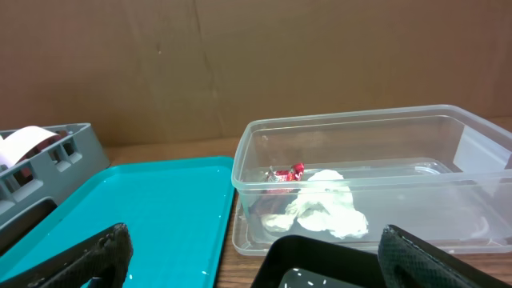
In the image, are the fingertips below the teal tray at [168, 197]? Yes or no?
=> Yes.
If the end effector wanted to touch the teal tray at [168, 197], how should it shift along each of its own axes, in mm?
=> Left 149 millimeters / down 199 millimeters / forward 295 millimeters.
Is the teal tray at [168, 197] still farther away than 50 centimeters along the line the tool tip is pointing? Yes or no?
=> No.
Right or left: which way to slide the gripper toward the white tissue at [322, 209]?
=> Right.
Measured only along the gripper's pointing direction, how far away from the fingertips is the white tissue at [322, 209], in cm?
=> 20 centimeters.
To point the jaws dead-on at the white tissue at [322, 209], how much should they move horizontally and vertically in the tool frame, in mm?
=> Right 88 millimeters / down 145 millimeters.
